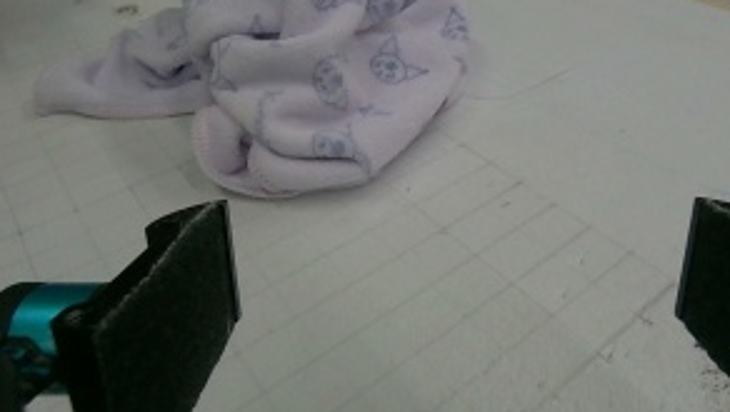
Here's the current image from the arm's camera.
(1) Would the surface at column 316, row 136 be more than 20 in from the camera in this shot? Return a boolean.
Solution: False
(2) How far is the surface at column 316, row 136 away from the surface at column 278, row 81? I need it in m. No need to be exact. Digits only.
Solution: 0.03
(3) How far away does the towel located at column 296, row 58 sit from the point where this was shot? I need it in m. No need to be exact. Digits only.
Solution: 0.23
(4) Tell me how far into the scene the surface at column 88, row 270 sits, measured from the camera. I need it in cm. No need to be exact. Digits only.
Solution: 22
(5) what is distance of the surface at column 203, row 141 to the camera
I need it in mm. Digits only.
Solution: 248
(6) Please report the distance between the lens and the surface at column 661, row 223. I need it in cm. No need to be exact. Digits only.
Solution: 22
